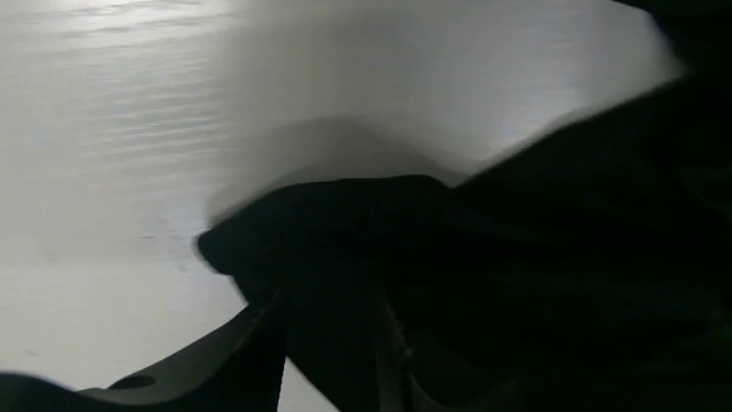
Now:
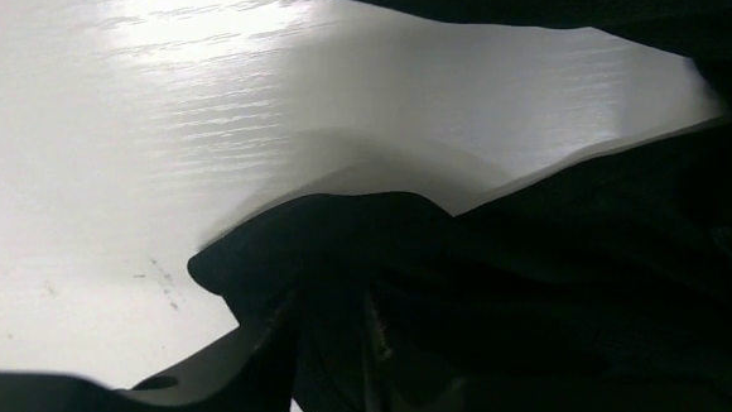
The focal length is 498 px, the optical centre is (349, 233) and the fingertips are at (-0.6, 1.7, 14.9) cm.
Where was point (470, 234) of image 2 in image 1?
[464, 211]
